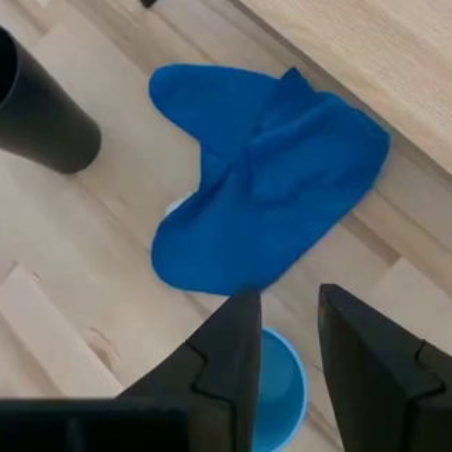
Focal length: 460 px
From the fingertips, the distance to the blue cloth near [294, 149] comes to 27.0 centimetres.
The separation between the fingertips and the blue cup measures 25.4 centimetres.
